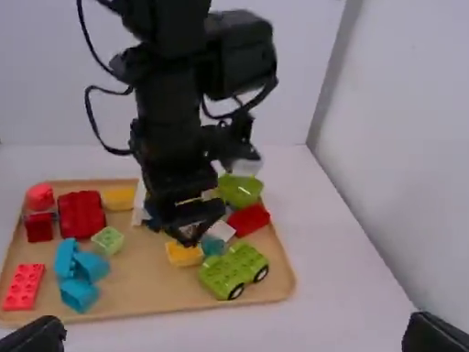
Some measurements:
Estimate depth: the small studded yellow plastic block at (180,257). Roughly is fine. 19in.
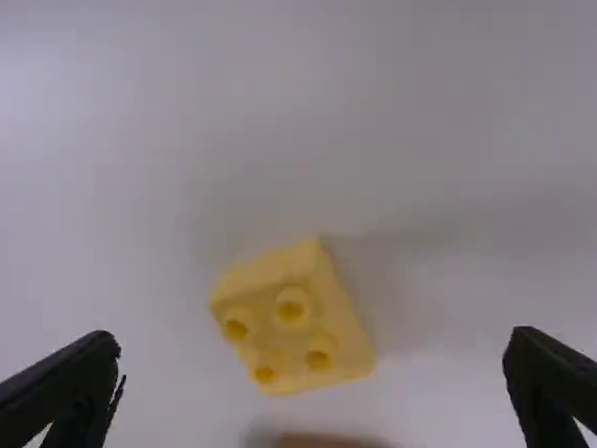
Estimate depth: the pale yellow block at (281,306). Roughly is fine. 4in.
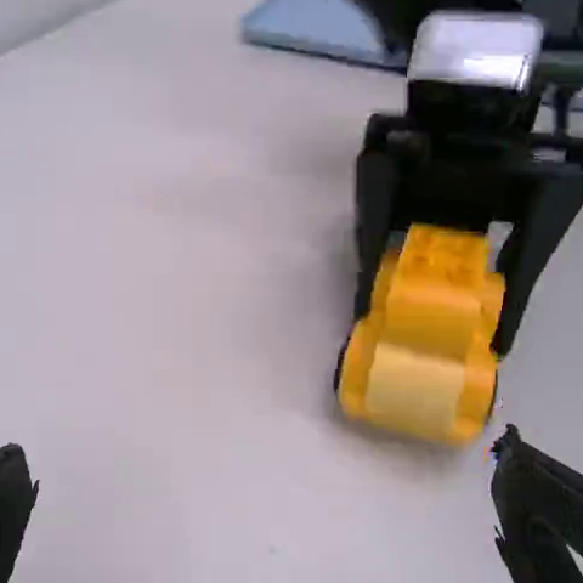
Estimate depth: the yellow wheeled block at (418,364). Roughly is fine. 7in.
